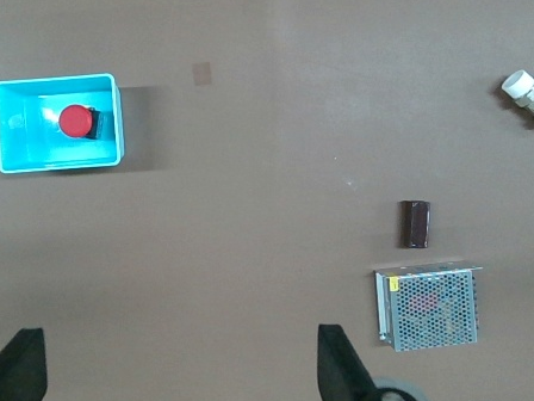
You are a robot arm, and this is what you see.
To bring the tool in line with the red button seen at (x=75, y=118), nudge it left.
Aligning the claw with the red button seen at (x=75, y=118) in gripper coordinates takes 15.0 centimeters to the left and 8.0 centimeters up.
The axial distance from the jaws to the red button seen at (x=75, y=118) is 38.0 centimeters.
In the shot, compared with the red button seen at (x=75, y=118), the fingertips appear lower.
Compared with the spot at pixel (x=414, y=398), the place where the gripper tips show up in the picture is higher.
